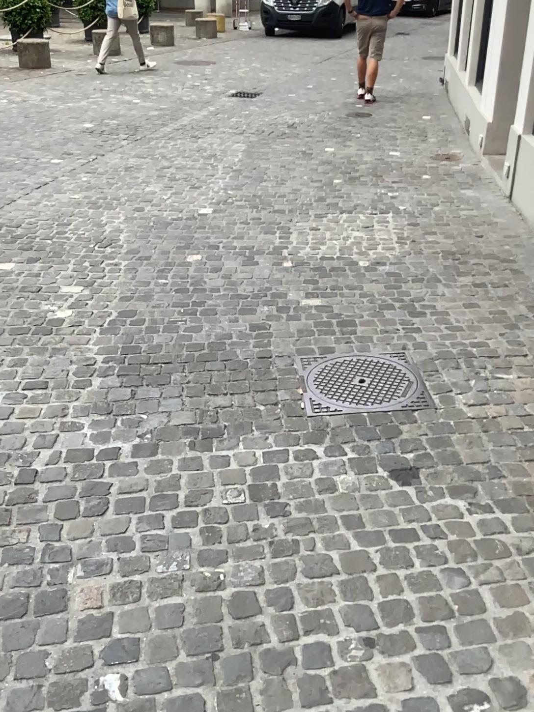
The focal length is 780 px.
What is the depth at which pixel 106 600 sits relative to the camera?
2.14 meters

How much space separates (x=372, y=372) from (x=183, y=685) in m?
1.75

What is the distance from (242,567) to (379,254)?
2.78 meters

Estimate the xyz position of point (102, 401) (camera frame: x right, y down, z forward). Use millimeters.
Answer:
(-656, 182, 3152)

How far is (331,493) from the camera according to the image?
8.42 ft

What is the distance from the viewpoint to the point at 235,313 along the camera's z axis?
3.93 metres

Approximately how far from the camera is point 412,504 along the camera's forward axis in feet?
8.23

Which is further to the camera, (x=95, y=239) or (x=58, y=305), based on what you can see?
(x=95, y=239)

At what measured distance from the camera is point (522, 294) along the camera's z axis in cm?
406

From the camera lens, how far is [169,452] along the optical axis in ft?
9.22

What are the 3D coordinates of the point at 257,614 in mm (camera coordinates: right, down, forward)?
(-24, 689, 2078)

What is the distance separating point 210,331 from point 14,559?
1.67m

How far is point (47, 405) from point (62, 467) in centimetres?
47

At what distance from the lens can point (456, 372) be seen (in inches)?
131

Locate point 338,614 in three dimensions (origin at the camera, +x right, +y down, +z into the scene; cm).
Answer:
(19, 69, 207)

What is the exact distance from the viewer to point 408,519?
2438 mm

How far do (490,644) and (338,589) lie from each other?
423 mm

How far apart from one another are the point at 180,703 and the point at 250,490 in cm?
86

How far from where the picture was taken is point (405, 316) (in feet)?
12.6
